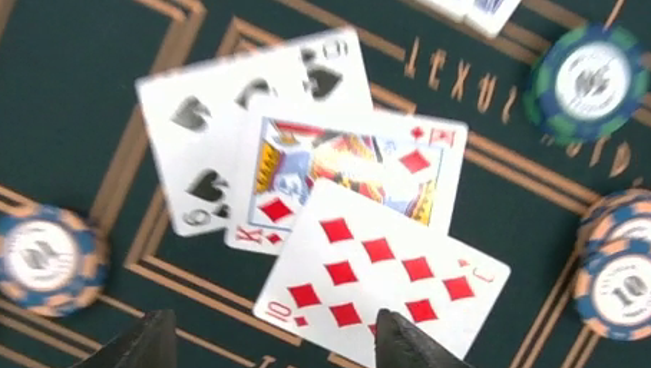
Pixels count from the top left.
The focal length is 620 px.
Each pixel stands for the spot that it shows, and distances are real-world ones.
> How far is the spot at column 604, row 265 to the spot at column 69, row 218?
I'd say 20.4 centimetres.
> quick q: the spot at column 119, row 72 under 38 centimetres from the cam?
yes
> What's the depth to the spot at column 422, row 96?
Roughly 25.4 centimetres from the viewpoint.
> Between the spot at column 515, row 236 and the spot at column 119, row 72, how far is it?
approx 17.2 centimetres
